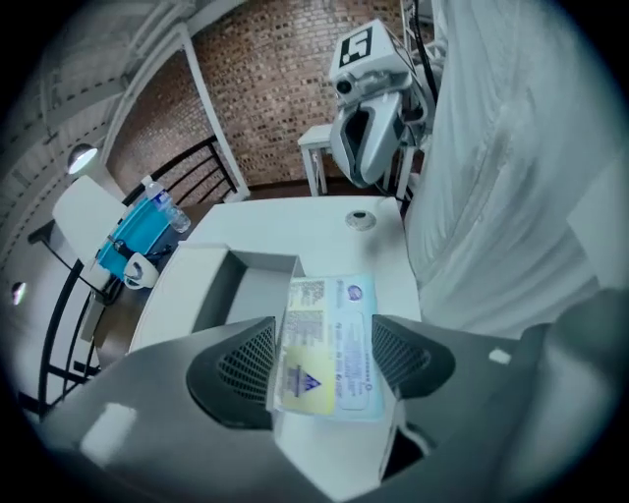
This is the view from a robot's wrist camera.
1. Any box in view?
yes
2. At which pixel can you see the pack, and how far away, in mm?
(333, 354), 94 millimetres
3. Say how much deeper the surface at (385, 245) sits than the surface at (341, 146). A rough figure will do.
118 millimetres
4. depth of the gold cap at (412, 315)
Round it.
This photo doesn't show any gold cap.
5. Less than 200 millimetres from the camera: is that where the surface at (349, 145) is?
yes
